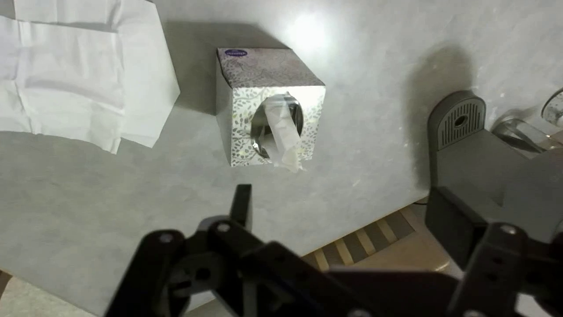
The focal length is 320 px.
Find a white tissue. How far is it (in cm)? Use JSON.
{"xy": [280, 142], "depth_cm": 35.5}
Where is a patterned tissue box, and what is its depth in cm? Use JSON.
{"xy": [261, 73], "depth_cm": 38.7}
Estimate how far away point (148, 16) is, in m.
0.40
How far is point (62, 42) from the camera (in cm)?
38.7
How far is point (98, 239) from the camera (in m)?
0.60
